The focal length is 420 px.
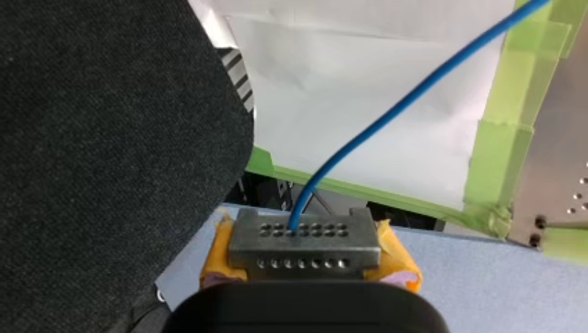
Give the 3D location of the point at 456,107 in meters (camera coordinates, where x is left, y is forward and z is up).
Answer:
(-0.140, 0.364, 0.061)

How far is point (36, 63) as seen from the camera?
0.340m

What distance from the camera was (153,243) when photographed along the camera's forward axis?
44.3 cm

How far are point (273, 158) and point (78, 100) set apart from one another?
0.248m

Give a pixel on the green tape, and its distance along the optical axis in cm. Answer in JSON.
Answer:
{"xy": [516, 104], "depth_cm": 33.7}

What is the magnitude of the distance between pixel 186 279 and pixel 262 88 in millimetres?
369

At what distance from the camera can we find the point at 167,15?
428 mm

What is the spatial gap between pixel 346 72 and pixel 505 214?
0.212 metres

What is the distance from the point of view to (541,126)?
0.341 m

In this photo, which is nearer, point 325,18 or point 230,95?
point 325,18

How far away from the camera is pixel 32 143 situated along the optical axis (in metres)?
0.338

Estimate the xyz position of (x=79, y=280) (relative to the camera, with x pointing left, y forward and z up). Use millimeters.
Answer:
(198, 385, -94)

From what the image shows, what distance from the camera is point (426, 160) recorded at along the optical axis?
423 mm

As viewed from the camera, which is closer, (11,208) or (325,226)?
(325,226)

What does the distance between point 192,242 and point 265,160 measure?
6.85 inches

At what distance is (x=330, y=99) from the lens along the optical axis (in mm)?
439

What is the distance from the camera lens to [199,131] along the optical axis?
46.8 cm

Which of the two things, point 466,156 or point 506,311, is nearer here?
point 466,156
